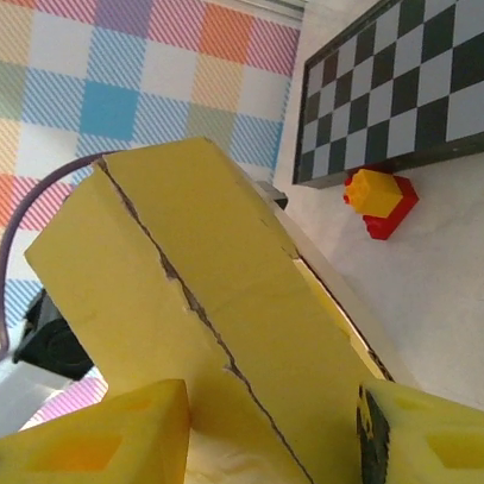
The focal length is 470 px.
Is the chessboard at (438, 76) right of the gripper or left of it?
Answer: Going by the photo, right.
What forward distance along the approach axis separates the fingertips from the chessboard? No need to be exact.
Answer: Looks like 344 millimetres.
